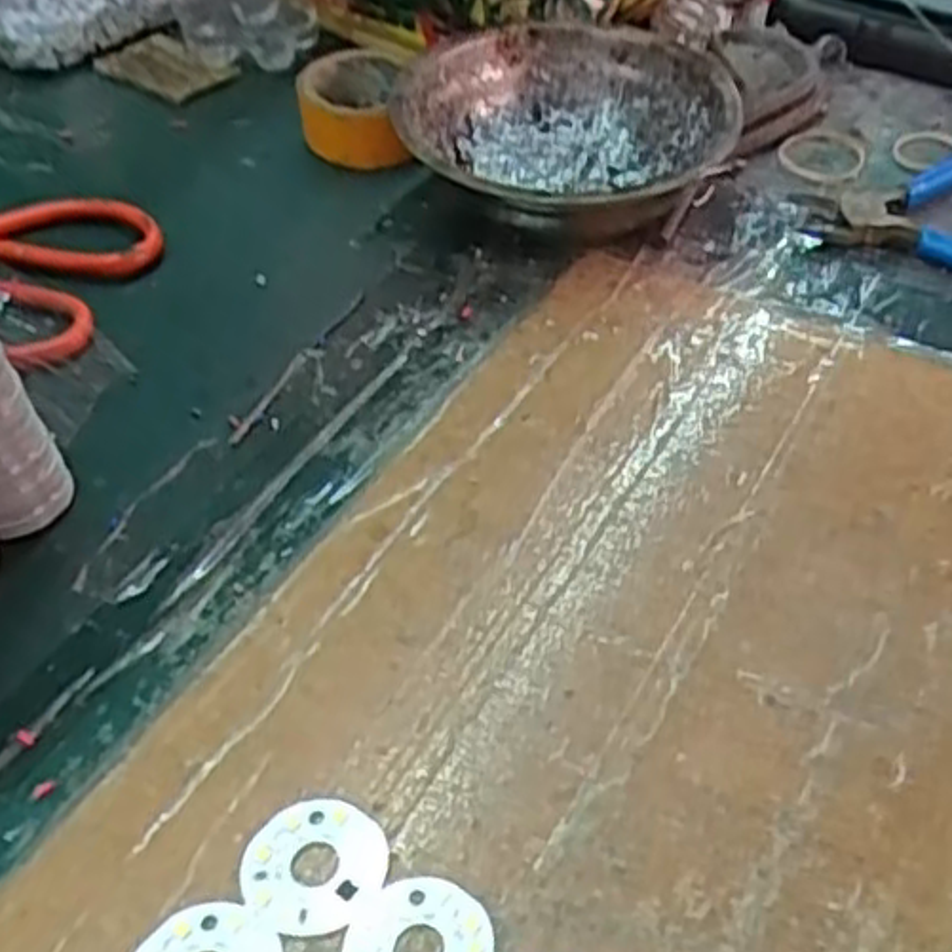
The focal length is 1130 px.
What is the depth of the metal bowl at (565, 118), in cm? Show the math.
Edges: (389, 108), (741, 136)
Actual span ≈ 13.4 cm
Apparent span = √((741 − 389)² + (136 − 108)²) = 353 px
Depth = focal length × actual span ÷ apparent span = 1130 × 13.4 ÷ 353 = 42.9 cm
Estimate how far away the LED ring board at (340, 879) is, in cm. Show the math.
Edges: (239, 867), (389, 867)
Actual span ≈ 3.3 cm
Apparent span = 389 − 239 = 150 px
Depth = focal length × actual span ÷ apparent span = 1130 × 3.3 ÷ 150 = 24.9 cm
